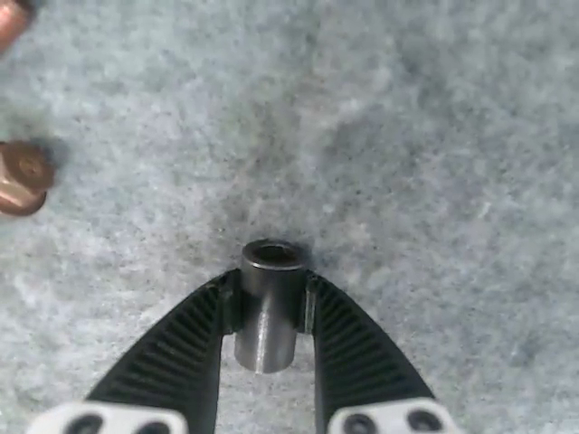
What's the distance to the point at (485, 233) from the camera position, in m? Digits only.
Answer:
0.117
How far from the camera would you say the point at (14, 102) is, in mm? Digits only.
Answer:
107
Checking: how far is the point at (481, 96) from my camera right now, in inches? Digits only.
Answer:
4.0
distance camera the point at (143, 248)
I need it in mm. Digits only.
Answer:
122
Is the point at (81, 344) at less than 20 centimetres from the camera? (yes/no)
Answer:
yes
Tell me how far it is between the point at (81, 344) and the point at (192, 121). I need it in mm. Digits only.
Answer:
86
